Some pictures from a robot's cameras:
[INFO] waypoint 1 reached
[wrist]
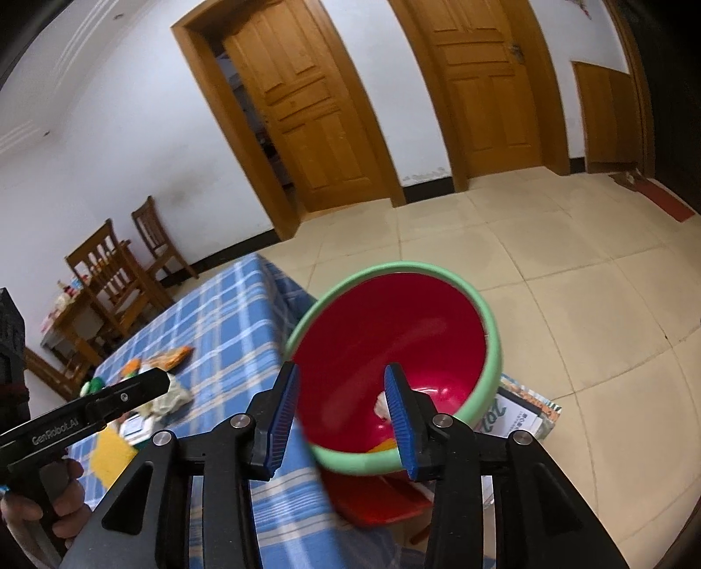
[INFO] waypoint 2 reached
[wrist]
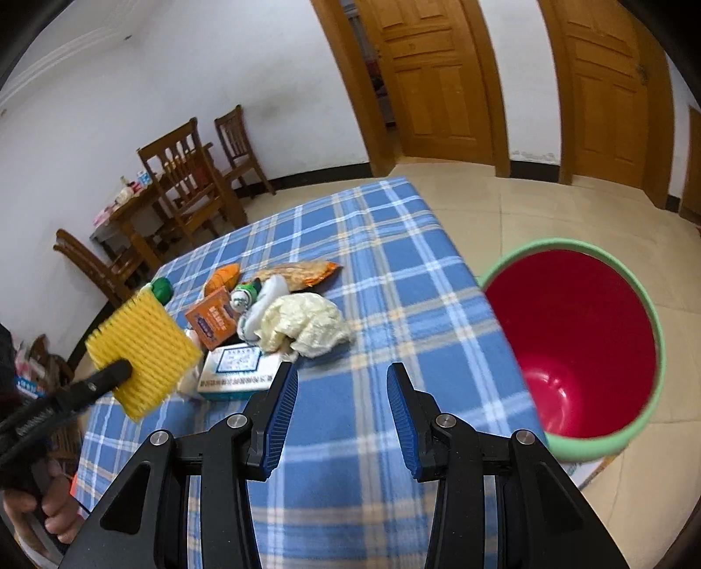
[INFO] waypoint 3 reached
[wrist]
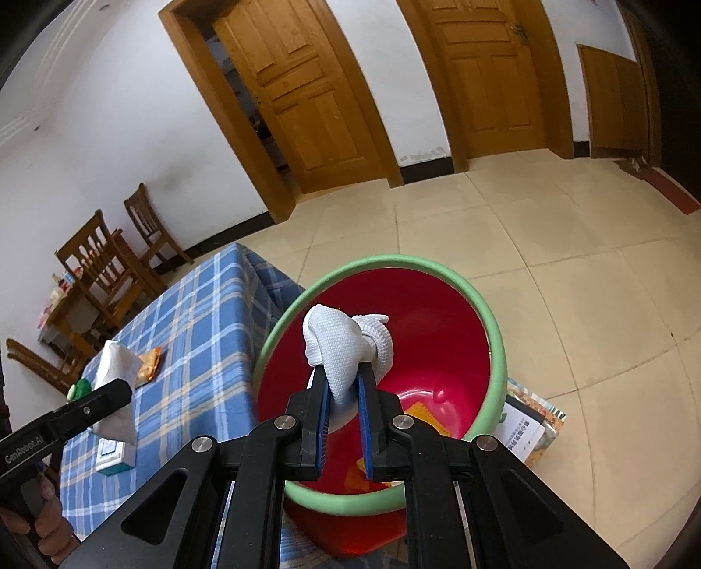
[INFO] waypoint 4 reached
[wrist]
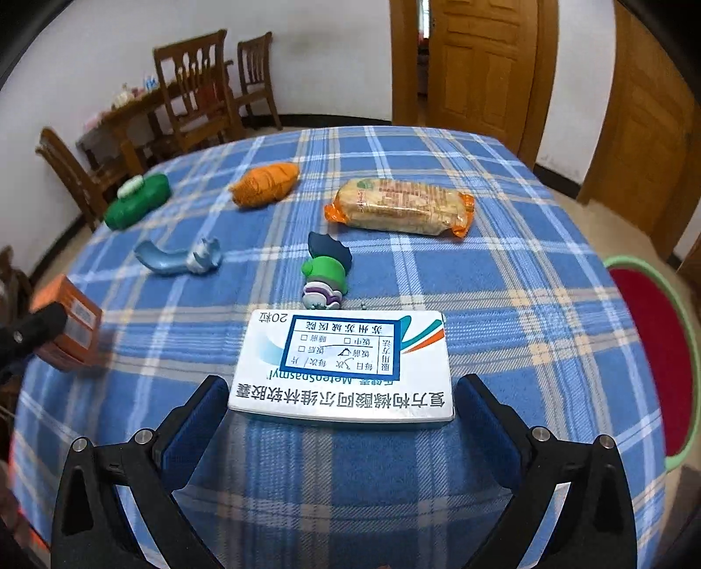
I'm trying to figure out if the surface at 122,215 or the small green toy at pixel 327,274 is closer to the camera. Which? The small green toy at pixel 327,274
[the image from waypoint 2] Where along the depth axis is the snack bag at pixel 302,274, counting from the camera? Approx. 10.7 inches
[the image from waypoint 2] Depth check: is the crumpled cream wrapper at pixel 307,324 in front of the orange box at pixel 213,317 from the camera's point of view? Yes
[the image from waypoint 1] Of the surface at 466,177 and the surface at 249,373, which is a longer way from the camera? The surface at 466,177
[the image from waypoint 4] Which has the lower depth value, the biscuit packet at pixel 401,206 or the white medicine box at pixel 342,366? The white medicine box
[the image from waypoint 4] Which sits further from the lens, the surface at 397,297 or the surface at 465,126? The surface at 465,126
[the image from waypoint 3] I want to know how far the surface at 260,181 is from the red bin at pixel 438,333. Approx. 71.0 inches
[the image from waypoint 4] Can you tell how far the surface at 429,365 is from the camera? Approx. 4.0 inches
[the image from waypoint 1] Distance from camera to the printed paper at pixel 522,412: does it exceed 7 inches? Yes
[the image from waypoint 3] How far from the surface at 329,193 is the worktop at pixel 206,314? Approx. 74.2 inches
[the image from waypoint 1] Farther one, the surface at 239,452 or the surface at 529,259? The surface at 529,259
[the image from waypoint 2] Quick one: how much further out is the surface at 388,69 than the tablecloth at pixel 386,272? Approx. 46.4 inches
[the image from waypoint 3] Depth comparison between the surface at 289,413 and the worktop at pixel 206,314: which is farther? The worktop at pixel 206,314
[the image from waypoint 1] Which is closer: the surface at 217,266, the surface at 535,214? The surface at 535,214
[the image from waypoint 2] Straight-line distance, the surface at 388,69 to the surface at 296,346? Approx. 85.6 inches
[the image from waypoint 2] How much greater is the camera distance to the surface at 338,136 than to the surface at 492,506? Approx. 63.9 inches
